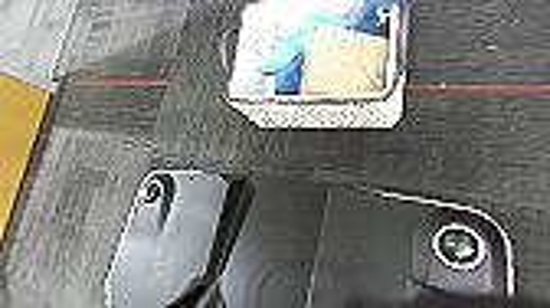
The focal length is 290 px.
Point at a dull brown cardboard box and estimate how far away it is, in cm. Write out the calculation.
Location: (345, 54)
Opposite edges: (343, 31), (343, 93)
Size in pixels = 93 - 31 = 62 px
Physical size ≈ 12.8 cm
Depth = focal length × physical size / size in pixels = 290 × 12.8 / 62 = 59.9 cm
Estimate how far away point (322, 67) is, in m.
0.577
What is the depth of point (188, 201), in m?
0.557
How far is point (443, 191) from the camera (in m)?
0.610
